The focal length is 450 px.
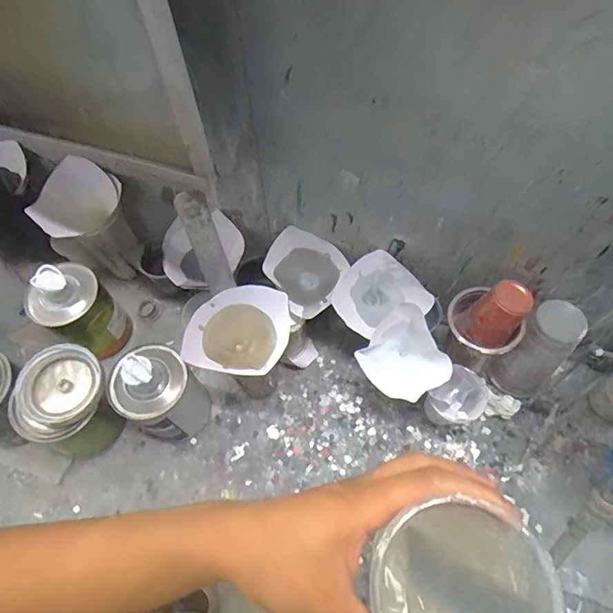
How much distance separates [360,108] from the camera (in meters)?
0.441

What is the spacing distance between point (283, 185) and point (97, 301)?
0.323m

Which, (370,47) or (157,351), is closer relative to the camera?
(370,47)

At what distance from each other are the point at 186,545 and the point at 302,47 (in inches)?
15.92

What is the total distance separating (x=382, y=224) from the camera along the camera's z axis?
1.900 ft

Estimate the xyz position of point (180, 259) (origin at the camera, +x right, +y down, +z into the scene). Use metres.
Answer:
(-0.190, -0.071, 0.684)

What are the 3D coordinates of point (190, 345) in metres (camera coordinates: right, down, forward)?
(-0.138, 0.046, 0.537)

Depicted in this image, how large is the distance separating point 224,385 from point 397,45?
0.542 m

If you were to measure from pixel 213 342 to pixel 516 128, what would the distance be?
40.8 centimetres

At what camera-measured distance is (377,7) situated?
0.360 metres

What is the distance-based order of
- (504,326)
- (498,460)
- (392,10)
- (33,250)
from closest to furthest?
1. (392,10)
2. (504,326)
3. (498,460)
4. (33,250)

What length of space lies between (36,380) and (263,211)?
0.361 metres

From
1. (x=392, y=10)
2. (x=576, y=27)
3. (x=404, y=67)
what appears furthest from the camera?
(x=404, y=67)

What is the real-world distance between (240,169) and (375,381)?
319 mm

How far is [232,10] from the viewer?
39.3 cm

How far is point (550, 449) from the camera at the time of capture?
2.134 feet

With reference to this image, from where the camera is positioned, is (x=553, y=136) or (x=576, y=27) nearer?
(x=576, y=27)

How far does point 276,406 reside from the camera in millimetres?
693

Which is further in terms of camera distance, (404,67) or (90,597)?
(404,67)

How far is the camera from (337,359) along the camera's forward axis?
728mm

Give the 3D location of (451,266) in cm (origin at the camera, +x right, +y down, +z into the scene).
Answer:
(19.4, -5.4, 60.8)

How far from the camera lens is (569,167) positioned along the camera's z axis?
0.426m

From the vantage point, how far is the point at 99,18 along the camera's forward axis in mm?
338
